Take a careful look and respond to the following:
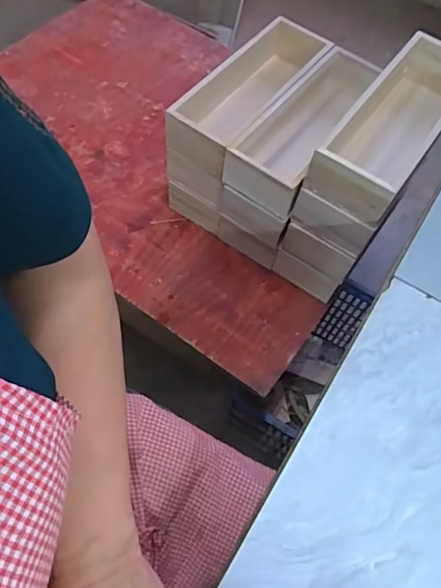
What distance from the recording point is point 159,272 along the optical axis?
2.305 feet

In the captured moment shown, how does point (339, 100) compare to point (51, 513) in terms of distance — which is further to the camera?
point (339, 100)

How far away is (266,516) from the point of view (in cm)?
33.8

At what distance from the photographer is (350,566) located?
32.5 cm

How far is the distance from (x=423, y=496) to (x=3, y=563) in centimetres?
31.4

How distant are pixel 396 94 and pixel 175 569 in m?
0.65

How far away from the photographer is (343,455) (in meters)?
0.36

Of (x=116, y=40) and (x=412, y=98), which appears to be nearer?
(x=412, y=98)

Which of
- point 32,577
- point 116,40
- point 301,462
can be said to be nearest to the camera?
point 32,577

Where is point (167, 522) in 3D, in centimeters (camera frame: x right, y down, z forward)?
(-4.7, 20.2, 39.6)

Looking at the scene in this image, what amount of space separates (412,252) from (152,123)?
576mm

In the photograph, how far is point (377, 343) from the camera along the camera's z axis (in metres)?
0.41

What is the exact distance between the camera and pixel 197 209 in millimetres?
725

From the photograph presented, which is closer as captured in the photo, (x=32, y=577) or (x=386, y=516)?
(x=32, y=577)

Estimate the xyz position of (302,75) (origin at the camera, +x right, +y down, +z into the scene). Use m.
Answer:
(0.119, -0.314, 0.664)

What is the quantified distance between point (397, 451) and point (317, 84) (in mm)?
555

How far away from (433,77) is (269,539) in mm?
636

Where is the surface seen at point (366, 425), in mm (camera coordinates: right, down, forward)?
(122, 110, 375)

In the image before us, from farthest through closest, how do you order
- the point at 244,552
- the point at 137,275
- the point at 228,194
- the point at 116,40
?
the point at 116,40, the point at 137,275, the point at 228,194, the point at 244,552

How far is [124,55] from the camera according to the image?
3.203ft

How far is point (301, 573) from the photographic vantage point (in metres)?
0.32

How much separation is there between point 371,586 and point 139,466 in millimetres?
204

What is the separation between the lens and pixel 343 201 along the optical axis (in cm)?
53.7
